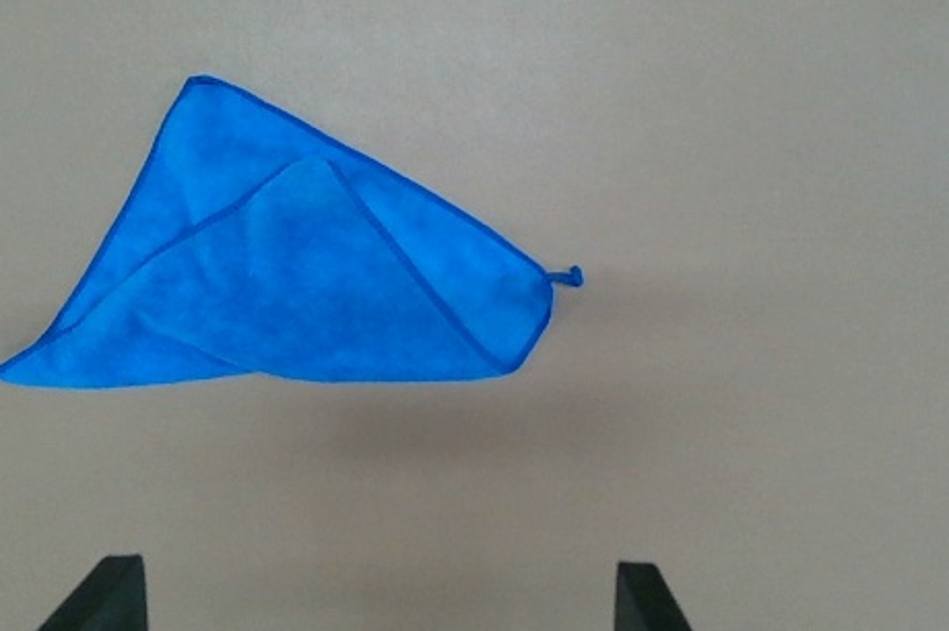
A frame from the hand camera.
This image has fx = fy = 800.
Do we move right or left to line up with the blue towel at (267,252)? The answer is left.
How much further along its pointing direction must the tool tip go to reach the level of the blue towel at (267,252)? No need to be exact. About 15 in along the axis.
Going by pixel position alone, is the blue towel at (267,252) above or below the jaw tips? In the photo, the blue towel at (267,252) is above the jaw tips.
